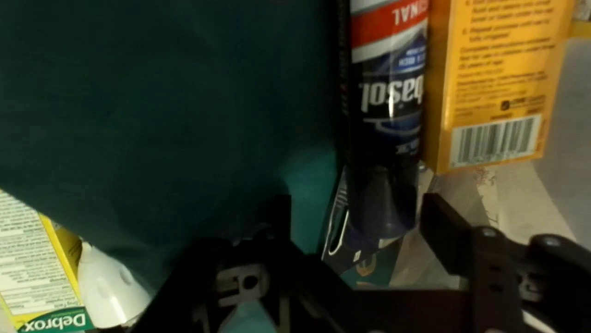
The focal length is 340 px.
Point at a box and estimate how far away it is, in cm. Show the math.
Location: (497, 40)
Edge pixels: (426, 82), (556, 89)
Apparent size = sqrt((556 - 426)^2 + (89 - 82)^2) = 130 px
Real size: about 5.1 cm
Distance = focal length * real size / apparent size = 340 * 5.1 / 130 = 13.3 cm
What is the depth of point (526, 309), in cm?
7.5
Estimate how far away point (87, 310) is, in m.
0.197
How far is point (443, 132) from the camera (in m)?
0.136
